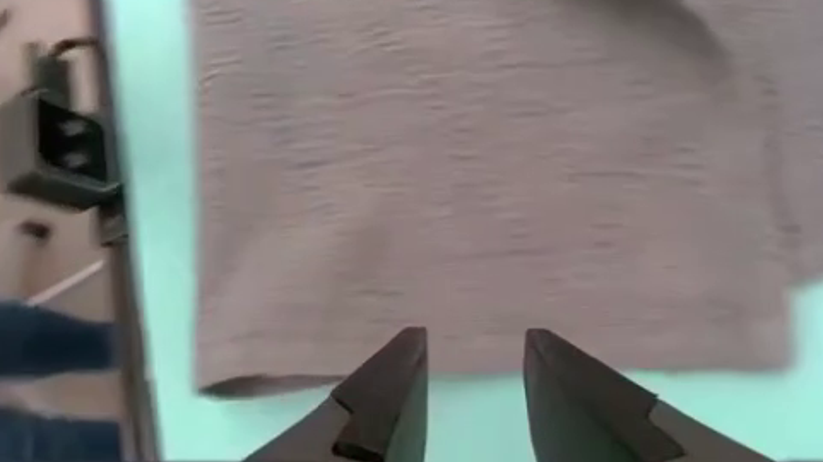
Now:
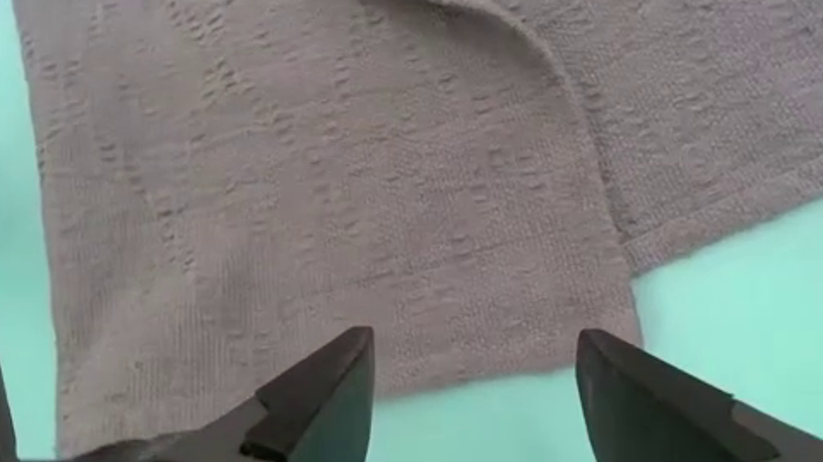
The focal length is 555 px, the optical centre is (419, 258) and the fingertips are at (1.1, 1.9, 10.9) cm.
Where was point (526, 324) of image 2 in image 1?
[666, 319]
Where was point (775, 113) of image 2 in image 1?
out of view
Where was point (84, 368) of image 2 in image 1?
[222, 302]
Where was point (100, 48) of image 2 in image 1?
out of view
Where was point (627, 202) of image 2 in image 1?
[795, 209]
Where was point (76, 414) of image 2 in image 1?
[211, 345]
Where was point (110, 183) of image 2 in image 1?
[259, 130]
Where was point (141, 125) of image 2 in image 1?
[293, 77]
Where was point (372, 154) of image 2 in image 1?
[521, 129]
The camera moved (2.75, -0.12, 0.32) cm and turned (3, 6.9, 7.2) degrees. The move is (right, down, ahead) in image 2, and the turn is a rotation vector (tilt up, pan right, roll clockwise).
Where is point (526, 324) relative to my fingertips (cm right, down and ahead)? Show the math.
In image 1: (666, 319)
Lens distortion: small
Corrected for the turn = (666, 319) rotated by (-3, -6.9, -7.2) degrees = (598, 319)
Disparity in x = 598 - 526 = 72 px
Pixels from centre = 598 - 419 = 179 px
Depth = (focal length * move right - pixels from centre * move ahead) / disparity = (555 * 2.75 - 179 * 0.32) / 72 = (1526.25 - 57.28) / 72 = 1468.97 / 72 = 20.4 cm
Right of the camera = (x - centre x) * depth / focal length = (526 - 419) * 20.4 / 555 = 3.9 cm
Down from the camera = (y - centre y) * depth / focal length = (324 - 258) * 20.4 / 555 = 2.4 cm
Offset = (right, down, depth) - fingertips = (3.9, 2.4, 20.4) - (1.1, 1.9, 10.9) = (2.8, 0.5, 9.5) cm
Between the fingers? no
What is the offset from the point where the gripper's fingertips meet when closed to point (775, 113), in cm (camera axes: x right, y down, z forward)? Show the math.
In image 1: out of view, so can't triangulate
Depth ~ 19.9 cm
Right of the camera = (x - centre x) * depth / focal length = (775 - 419) * 19.9 / 555 = 12.8 cm
Down from the camera = (y - centre y) * depth / focal length = (113 - 258) * 19.9 / 555 = -5.2 cm
Offset = (right, down, depth) - fingertips = (12.8, -5.2, 19.9) - (1.1, 1.9, 10.9) = (11.7, -7.1, 9.0) cm
Between the fingers? no
